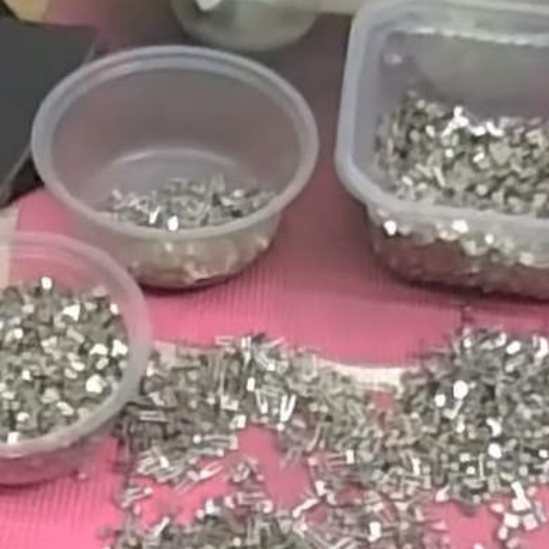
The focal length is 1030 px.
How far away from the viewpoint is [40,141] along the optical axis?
1.648ft

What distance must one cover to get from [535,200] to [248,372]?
0.200 m

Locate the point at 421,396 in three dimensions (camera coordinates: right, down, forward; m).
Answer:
(0.070, 0.058, 0.487)

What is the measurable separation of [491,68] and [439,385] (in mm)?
255

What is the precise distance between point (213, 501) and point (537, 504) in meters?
0.144

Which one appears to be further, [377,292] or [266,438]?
[377,292]

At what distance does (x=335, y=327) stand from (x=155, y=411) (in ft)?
0.343

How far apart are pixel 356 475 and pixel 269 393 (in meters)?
0.057

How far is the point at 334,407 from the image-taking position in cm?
48.0

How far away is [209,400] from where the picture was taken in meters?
0.475

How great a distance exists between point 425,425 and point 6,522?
0.194 meters

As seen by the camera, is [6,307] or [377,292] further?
[377,292]

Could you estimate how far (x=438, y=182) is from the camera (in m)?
0.581

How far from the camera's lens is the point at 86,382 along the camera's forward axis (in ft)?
1.389

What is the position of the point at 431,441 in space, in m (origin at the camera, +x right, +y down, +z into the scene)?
(0.072, 0.077, 0.470)

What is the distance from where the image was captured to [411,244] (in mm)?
506

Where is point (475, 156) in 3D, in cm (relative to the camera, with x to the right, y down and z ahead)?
(11.4, -6.6, 59.4)

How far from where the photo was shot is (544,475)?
463mm

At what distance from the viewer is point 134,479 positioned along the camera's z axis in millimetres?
449

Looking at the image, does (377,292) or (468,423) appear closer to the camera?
(468,423)

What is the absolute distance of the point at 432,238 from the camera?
500 millimetres
